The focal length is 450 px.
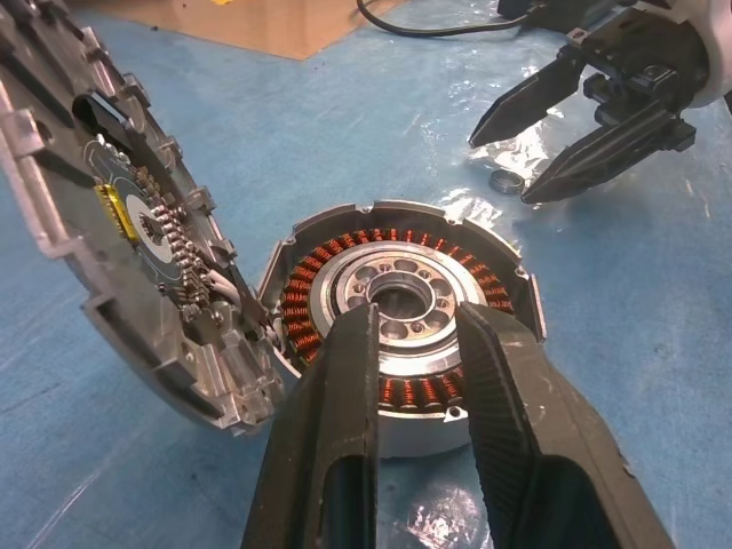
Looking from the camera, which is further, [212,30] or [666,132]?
[212,30]

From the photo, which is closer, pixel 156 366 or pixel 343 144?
pixel 156 366

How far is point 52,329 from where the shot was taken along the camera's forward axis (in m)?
0.164

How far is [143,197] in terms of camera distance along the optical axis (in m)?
0.104

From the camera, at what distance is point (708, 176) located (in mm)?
288

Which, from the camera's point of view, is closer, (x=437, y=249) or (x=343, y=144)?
(x=437, y=249)

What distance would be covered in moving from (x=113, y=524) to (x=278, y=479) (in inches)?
3.62

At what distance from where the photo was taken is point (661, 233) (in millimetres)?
237

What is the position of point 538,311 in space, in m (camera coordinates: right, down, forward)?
(0.053, 0.011, 0.140)

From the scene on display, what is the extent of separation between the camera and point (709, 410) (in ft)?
0.527

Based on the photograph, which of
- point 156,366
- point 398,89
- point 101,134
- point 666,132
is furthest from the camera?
point 398,89

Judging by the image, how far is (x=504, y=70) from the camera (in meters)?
0.398

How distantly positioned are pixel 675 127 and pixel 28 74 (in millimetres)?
258

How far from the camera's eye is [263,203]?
23.1 cm

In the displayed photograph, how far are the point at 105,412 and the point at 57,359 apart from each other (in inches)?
1.22

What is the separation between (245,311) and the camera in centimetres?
12.0

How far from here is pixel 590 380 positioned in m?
0.166

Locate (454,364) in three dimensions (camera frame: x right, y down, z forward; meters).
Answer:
(0.025, 0.025, 0.131)

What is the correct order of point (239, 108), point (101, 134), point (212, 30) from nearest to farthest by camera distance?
1. point (101, 134)
2. point (239, 108)
3. point (212, 30)

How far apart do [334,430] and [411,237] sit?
118 mm

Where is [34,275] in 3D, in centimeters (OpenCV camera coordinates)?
(-13.7, -0.1, 18.2)

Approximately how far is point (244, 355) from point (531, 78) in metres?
0.230

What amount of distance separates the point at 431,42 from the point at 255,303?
39.8 cm
